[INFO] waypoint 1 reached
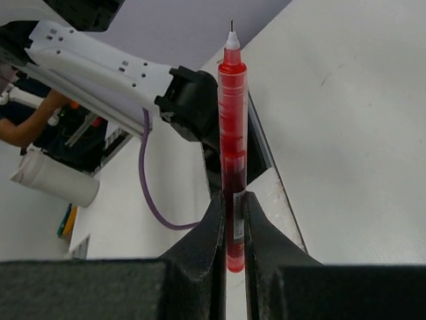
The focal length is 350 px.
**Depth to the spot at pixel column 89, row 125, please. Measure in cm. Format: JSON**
{"estimate_cm": 155.6}

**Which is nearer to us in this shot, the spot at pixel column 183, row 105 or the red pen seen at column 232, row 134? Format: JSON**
{"estimate": "red pen seen at column 232, row 134"}

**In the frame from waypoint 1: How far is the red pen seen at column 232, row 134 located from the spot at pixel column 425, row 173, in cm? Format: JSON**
{"estimate_cm": 28.2}

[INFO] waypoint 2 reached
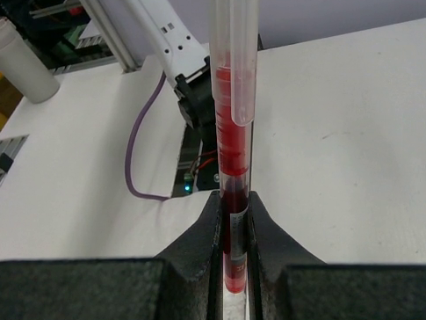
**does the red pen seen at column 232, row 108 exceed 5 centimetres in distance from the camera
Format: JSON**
{"estimate": true}

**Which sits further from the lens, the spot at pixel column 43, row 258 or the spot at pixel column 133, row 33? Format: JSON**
{"estimate": "spot at pixel column 133, row 33"}

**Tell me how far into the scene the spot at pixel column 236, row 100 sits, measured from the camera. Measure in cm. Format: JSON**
{"estimate_cm": 8.2}

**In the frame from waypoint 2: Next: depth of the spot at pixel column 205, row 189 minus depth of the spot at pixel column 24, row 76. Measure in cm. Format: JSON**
{"estimate_cm": -28.2}

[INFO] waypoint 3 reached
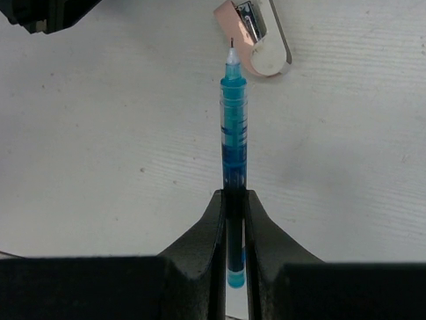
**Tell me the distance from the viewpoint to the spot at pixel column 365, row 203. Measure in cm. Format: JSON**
{"estimate_cm": 25.3}

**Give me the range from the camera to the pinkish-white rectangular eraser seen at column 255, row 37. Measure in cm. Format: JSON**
{"estimate_cm": 23.8}

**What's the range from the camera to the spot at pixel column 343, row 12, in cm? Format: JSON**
{"estimate_cm": 23.8}

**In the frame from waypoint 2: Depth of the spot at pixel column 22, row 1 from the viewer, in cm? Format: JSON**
{"estimate_cm": 151.8}

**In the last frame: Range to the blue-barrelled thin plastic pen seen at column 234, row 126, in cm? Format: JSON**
{"estimate_cm": 11.8}

